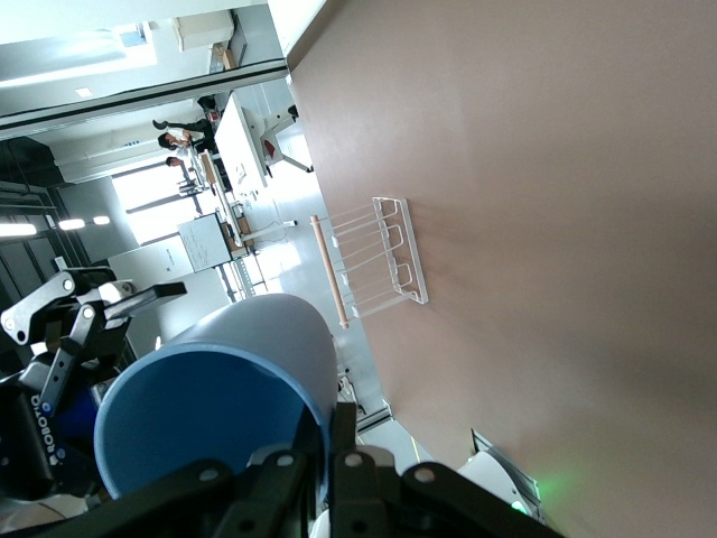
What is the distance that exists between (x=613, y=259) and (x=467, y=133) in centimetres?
26.2

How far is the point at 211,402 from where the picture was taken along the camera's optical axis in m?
0.207

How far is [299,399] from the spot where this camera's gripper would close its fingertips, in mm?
70

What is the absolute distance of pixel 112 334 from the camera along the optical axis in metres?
0.330

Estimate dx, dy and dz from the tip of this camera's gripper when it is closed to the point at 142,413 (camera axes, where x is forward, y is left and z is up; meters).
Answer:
(0.006, 0.075, 0.004)

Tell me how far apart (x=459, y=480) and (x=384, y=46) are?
0.742 m

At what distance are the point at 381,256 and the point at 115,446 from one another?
93.0 cm

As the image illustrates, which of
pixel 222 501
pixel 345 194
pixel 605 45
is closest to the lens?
pixel 222 501

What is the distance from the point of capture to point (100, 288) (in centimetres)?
32.6

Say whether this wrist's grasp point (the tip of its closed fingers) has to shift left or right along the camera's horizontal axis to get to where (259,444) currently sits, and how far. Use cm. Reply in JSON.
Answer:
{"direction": "left", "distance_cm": 4.0}

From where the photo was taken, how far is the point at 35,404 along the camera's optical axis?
303mm

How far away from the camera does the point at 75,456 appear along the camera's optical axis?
29.5 cm

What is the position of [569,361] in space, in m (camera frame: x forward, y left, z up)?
(0.589, -0.284, -0.124)

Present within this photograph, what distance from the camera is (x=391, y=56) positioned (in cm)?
71.0

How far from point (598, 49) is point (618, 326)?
0.293 meters

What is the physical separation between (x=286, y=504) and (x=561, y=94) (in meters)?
0.478

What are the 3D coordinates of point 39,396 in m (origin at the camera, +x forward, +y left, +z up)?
(0.306, 0.229, -0.089)

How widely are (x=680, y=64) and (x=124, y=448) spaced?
17.63 inches

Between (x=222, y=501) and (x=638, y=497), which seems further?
(x=638, y=497)

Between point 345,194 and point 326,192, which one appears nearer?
point 345,194

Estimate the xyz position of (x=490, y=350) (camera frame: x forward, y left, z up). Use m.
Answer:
(0.768, -0.228, -0.141)

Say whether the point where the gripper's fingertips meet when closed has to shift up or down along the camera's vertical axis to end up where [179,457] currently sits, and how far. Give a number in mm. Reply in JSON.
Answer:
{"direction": "down", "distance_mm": 20}

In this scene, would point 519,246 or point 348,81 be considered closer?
point 519,246

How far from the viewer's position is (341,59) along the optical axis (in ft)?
2.900

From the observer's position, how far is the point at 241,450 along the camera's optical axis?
0.207 meters

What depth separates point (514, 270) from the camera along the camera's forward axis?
0.623 m

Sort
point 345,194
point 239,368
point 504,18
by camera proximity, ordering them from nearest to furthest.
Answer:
1. point 239,368
2. point 504,18
3. point 345,194
